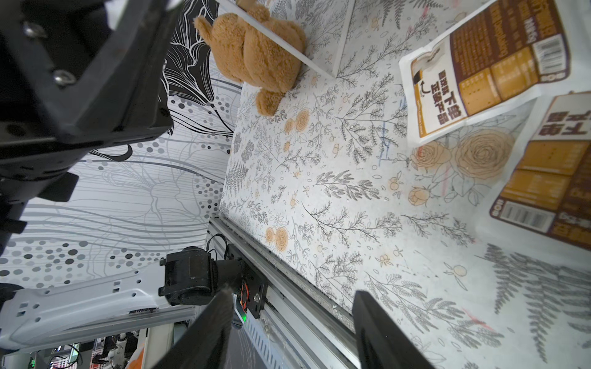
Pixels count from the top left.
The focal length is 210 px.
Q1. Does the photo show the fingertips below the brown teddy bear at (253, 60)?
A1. Yes.

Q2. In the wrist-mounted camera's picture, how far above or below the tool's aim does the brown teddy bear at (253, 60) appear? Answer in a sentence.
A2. Measured in the wrist cam image, the brown teddy bear at (253, 60)'s vertical distance from the end effector's aim line is 107 mm up.

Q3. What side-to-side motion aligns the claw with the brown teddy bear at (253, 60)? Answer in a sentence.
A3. Lining my fingers up with the brown teddy bear at (253, 60) takes a sideways move of 72 mm to the left.

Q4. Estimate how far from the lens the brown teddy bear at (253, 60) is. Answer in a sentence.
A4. Seen from the camera, the brown teddy bear at (253, 60) lies at a depth of 360 mm.

